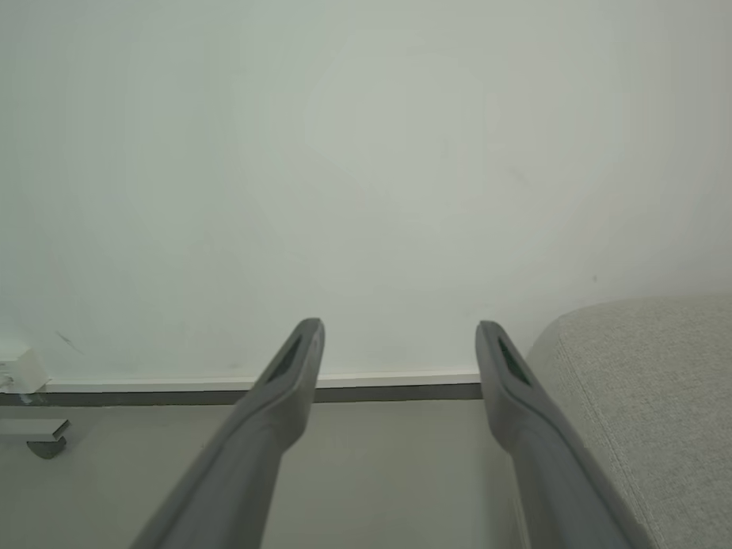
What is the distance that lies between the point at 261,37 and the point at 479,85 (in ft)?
0.967

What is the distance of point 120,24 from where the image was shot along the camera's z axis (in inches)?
22.29

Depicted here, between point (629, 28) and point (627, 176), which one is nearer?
point (629, 28)

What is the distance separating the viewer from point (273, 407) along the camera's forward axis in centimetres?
8.0

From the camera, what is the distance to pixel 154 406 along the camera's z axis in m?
0.871

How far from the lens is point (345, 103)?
22.05 inches

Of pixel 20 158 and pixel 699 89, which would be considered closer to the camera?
pixel 699 89

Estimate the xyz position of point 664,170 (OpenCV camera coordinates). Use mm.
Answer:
(426, -151, 518)

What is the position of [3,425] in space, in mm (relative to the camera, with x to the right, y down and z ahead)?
(-706, 293, 769)

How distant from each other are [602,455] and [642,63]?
1.624 feet

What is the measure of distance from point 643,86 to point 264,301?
66.5 centimetres

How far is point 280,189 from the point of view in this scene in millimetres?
628

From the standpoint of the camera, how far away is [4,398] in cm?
88.5

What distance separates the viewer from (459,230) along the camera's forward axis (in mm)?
607

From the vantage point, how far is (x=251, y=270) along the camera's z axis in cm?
69.7

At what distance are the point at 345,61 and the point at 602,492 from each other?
581 mm

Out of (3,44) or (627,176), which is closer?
(627,176)

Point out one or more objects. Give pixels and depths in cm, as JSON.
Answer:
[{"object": "seat", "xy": [731, 404], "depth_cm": 22.2}]
